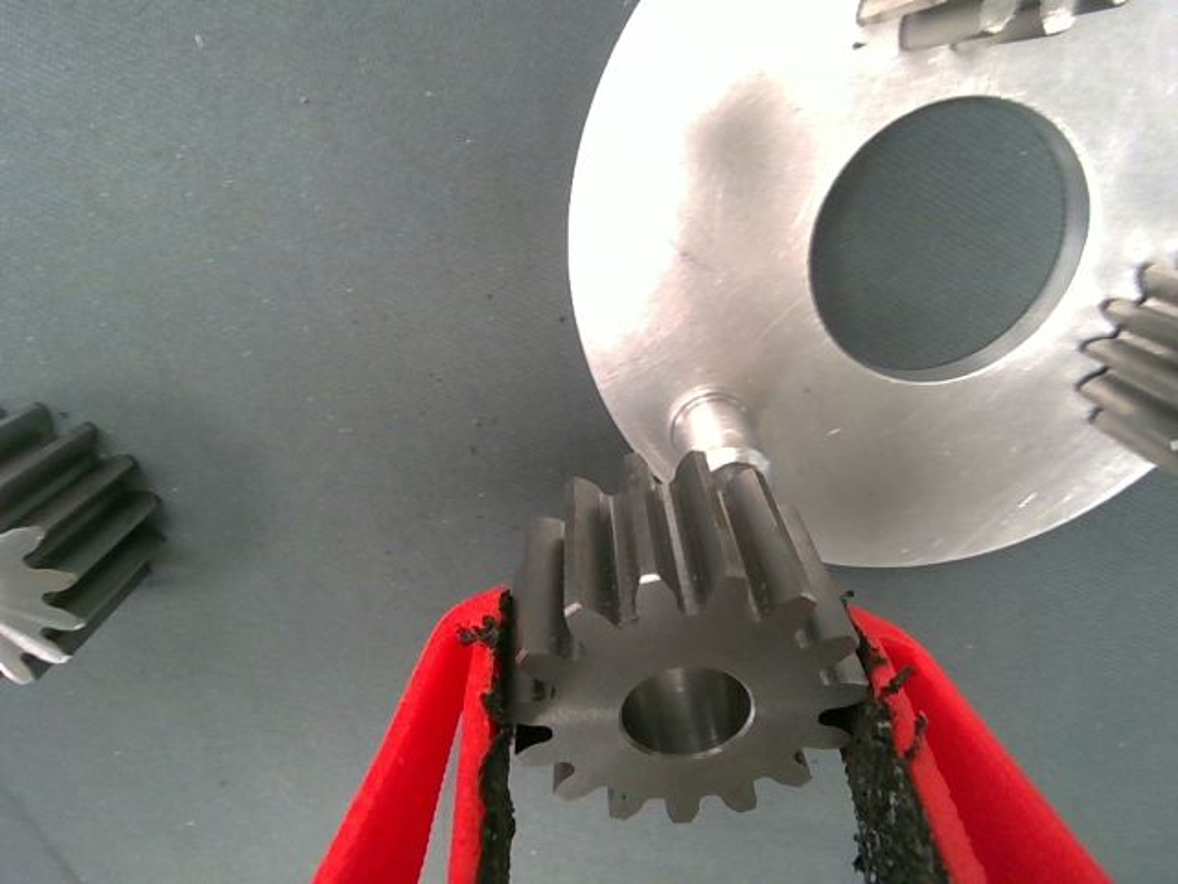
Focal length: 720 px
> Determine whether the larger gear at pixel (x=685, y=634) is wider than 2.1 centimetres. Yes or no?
yes
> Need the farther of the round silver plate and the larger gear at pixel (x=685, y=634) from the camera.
the round silver plate
